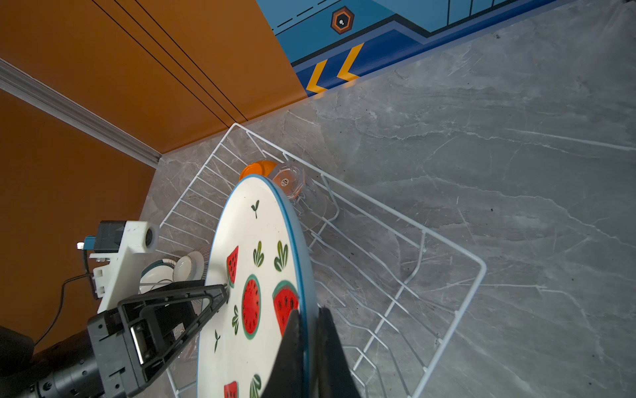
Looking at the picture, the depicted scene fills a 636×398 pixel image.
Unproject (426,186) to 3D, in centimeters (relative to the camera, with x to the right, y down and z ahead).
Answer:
(18.5, -0.9, 35.6)

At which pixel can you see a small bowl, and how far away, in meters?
(185, 266), 0.398 meters

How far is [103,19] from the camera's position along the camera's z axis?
1.441 feet

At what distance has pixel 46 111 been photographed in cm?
58.5

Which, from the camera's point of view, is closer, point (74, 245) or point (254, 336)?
point (254, 336)

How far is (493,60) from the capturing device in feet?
1.275

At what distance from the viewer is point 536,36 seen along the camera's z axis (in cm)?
37.3

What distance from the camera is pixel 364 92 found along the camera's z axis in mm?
489

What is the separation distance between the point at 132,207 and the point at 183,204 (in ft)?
0.804

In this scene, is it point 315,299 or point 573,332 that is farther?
point 573,332

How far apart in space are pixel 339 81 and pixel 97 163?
732mm

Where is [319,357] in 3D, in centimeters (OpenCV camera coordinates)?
(0.3, 4.9, 7.2)

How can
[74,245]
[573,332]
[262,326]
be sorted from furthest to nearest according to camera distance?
[74,245], [573,332], [262,326]

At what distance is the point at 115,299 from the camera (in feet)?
0.709

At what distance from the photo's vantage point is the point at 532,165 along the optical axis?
1.004ft

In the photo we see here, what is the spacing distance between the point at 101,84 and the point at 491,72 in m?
0.862

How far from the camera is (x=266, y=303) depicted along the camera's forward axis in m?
0.146

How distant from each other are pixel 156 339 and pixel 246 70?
0.520 metres
